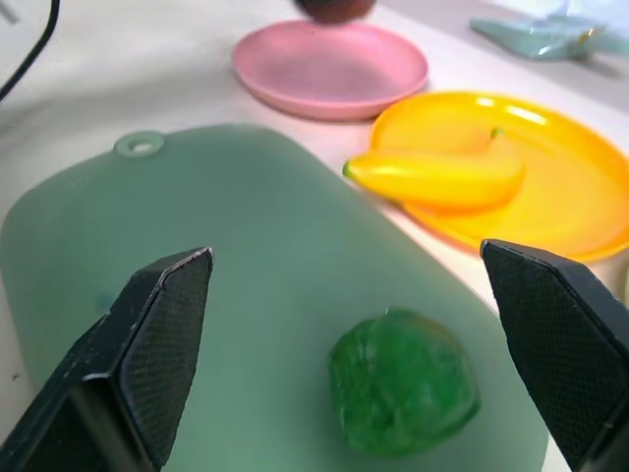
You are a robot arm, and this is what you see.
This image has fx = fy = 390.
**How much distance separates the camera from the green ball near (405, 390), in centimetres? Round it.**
13 cm

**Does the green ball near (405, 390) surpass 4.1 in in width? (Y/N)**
N

